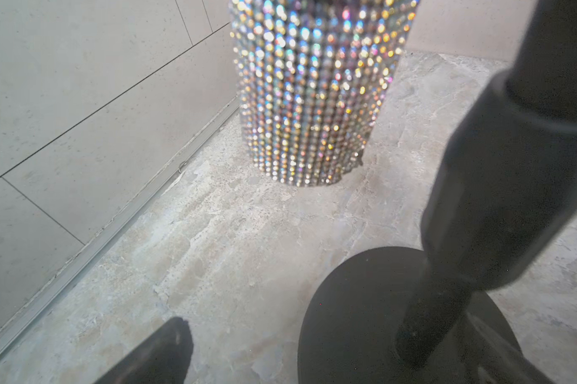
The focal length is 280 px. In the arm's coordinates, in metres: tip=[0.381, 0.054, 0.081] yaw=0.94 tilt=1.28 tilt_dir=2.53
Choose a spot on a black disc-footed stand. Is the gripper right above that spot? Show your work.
Black disc-footed stand: at (370, 317)
Spot straight below the gripper: (332, 371)
Offset right in the image ≈ 0.020 m
Offset up in the image ≈ 0.021 m
Image right, in the arm's axes = (cos(yaw), sin(yaw)) = (cos(0.94), sin(0.94)) = (0.590, 0.808)
Image up, in the arm's axes = (-sin(yaw), cos(yaw)) = (-0.808, 0.590)
Move = offset right * image right + offset up * image up = 0.020 * (0.590, 0.808) + 0.021 * (-0.808, 0.590) = (-0.005, 0.029) m
Goal = tip + move = (0.381, 0.054) + (-0.005, 0.029) = (0.376, 0.083) m
Length of the move = sqrt((-0.005)^2 + 0.029^2) = 0.029 m
Lined up (within 0.02 m)? 0.029 >= 0.02, so no
